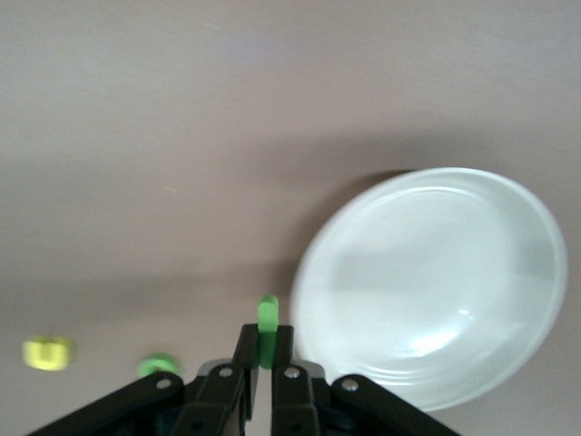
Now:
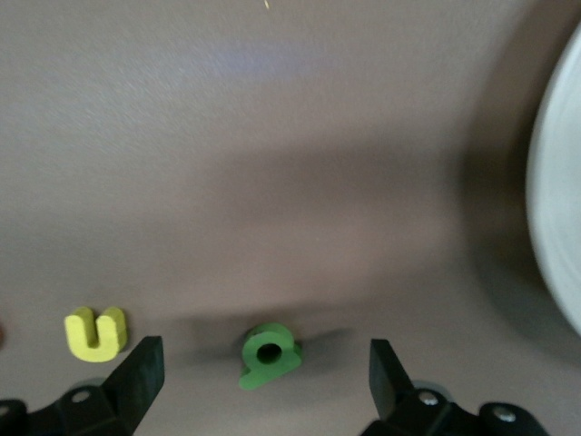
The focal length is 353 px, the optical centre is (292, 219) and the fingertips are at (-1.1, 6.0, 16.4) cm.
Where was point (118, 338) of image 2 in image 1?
[65, 355]
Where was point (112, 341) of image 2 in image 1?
[59, 357]
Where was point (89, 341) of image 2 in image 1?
[43, 357]
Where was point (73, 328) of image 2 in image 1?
[30, 349]
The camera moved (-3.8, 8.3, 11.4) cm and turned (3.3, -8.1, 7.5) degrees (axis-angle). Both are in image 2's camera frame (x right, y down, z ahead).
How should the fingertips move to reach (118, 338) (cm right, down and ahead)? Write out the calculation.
Same point in image 1: (65, 355)
Lens distortion: too large to triangulate
Depth by eye ~ 15.9 cm
Right of the camera = (x - centre x) * depth / focal length = (118 - 292) * 15.9 / 353 = -7.8 cm
Down from the camera = (y - centre y) * depth / focal length = (338 - 219) * 15.9 / 353 = 5.4 cm
Offset = (right, down, depth) - fingertips = (-7.8, 5.4, 15.9) - (-1.1, 6.0, 16.4) = (-6.7, -0.6, -0.5) cm
Is that point where the fingertips would close? no
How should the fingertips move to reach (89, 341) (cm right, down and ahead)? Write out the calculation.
Same point in image 1: (43, 357)
Lens distortion: small
Corrected for the turn = (43, 357) rotated by (-3.3, 8.1, -7.5) degrees = (126, 396)
Shift in y = 396 - 341 = 55 px
Pixels from centre = 396 - 219 = 177 px
Depth = (focal length * move down - pixels from centre * move ahead) / shift = (353 * 8.3 - 177 * 11.4) / 55 = (2929.9 - 2017.8) / 55 = 912.1 / 55 = 16.6 cm
Right of the camera = (x - centre x) * depth / focal length = (89 - 292) * 16.6 / 353 = -9.5 cm
Down from the camera = (y - centre y) * depth / focal length = (341 - 219) * 16.6 / 353 = 5.7 cm
Offset = (right, down, depth) - fingertips = (-9.5, 5.7, 16.6) - (-1.1, 6.0, 16.4) = (-8.4, -0.3, 0.2) cm
Is that point where the fingertips would close? no
